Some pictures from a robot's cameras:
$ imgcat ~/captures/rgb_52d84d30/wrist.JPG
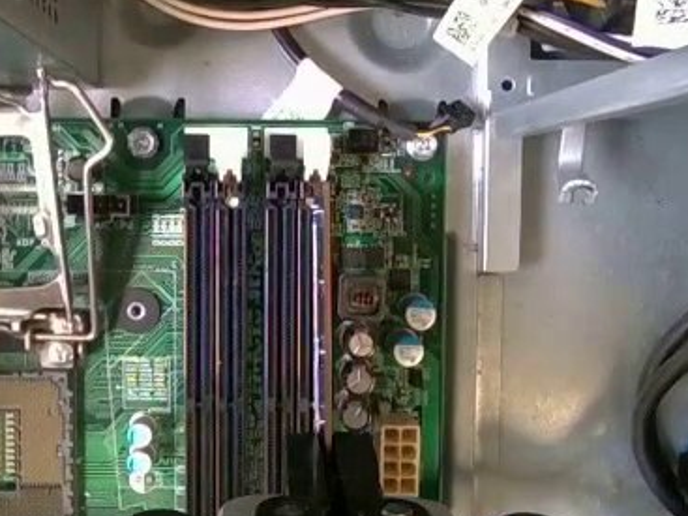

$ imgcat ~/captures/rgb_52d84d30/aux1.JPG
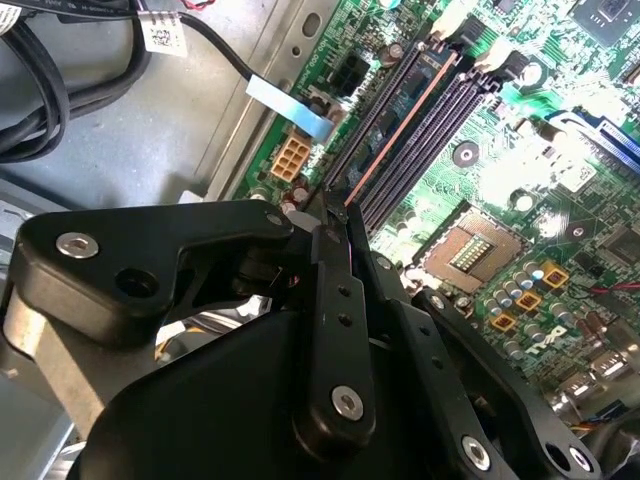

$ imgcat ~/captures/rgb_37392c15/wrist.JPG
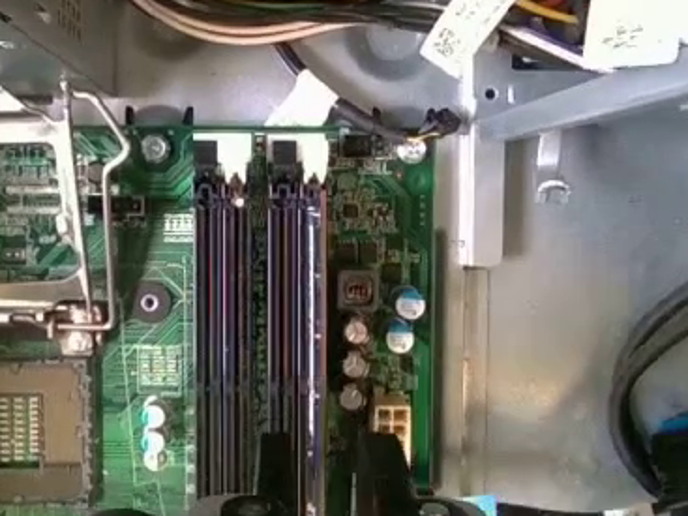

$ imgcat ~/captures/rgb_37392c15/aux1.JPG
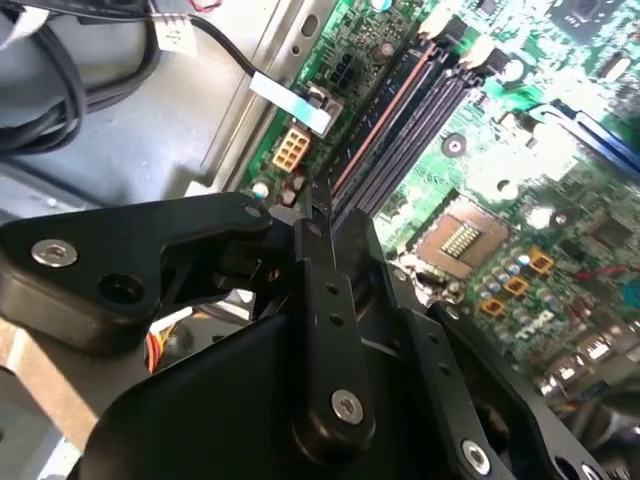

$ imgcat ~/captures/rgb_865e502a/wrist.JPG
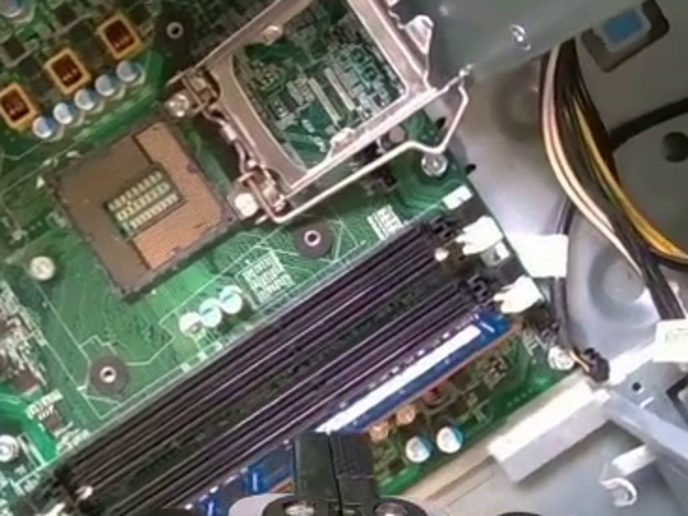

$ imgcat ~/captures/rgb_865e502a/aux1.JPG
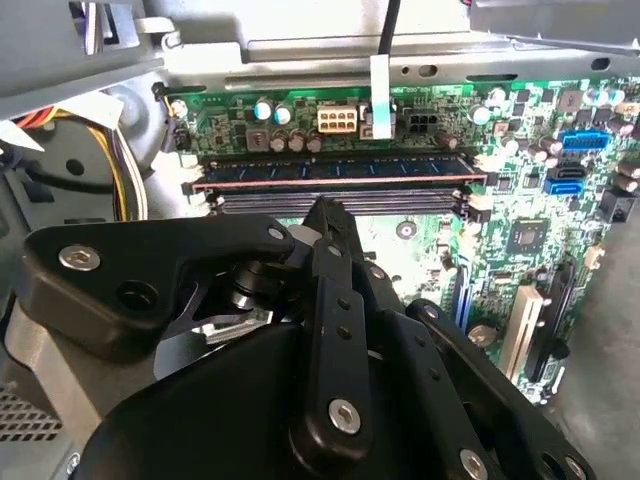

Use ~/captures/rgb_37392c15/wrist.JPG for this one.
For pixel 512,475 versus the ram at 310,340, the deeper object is pixel 512,475.
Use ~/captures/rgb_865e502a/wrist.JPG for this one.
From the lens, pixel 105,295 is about twenty-two centimetres away.
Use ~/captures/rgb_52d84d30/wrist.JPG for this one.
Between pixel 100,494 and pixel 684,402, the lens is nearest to pixel 100,494.
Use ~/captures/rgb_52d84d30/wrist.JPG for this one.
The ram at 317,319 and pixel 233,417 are three centimetres apart.
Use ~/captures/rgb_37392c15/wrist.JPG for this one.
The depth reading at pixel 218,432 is twenty centimetres.
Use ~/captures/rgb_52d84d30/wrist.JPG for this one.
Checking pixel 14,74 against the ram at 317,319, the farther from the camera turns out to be the ram at 317,319.
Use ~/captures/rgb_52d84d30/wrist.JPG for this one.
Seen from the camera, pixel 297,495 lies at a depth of fourteen centimetres.
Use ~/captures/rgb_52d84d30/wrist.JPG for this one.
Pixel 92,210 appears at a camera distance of seventeen centimetres.
